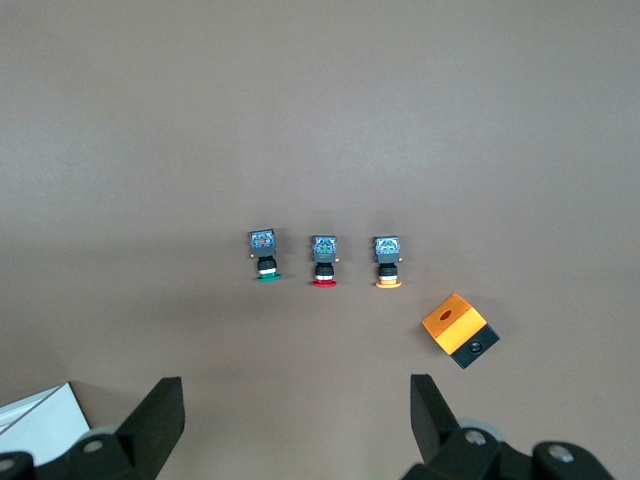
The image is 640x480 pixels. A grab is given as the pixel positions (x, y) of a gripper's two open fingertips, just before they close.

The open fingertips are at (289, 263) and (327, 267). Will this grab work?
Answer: No

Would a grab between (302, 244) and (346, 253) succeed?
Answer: Yes

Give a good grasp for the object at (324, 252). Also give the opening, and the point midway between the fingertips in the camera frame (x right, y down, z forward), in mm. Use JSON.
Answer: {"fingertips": [[307, 259], [341, 259]], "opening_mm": 52, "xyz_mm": [3, 28, 602]}

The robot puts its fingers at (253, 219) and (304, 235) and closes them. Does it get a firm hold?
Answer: No

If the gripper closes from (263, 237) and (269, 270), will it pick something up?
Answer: No

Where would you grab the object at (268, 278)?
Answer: [[249, 256], [283, 252]]

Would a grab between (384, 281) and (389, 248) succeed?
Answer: No

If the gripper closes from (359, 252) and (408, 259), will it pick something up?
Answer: Yes

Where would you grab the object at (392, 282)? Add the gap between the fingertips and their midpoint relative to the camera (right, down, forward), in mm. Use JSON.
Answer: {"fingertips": [[368, 261], [402, 259]], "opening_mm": 54, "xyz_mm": [99, 29, 602]}

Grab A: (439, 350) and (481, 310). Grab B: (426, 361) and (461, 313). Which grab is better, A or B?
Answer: A

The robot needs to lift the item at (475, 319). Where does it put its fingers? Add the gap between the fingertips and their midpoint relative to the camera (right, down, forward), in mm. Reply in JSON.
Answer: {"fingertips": [[438, 351], [483, 311]], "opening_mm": 90, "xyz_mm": [208, 135, 579]}

